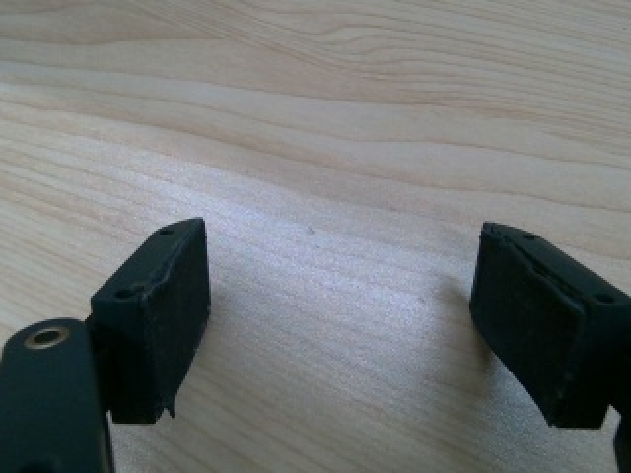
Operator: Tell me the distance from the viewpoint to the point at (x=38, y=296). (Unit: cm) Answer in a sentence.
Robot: It's about 10.4 cm away.
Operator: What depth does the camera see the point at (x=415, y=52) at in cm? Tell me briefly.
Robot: 15.0 cm.
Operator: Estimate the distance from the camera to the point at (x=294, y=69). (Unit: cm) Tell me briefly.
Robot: 14.4 cm.
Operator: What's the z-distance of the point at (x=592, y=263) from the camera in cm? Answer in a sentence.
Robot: I'd estimate 11.3 cm.
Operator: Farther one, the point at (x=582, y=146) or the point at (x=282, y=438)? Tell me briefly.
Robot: the point at (x=582, y=146)
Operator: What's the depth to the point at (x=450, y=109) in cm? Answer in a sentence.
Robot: The point at (x=450, y=109) sits about 13.8 cm away.
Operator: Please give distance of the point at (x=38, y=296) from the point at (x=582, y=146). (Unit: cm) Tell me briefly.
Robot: Estimated: 15.9 cm.
